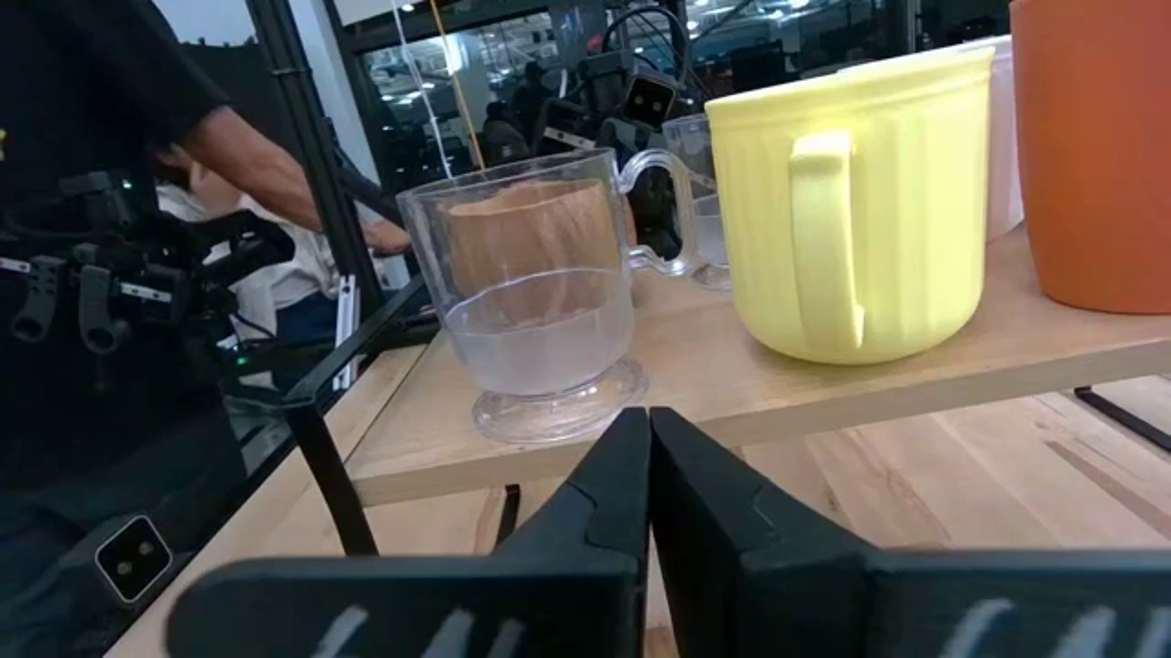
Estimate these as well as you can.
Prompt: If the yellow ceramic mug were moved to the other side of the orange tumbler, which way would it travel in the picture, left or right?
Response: Right.

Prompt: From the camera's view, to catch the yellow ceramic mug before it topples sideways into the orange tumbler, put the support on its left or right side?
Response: Right.

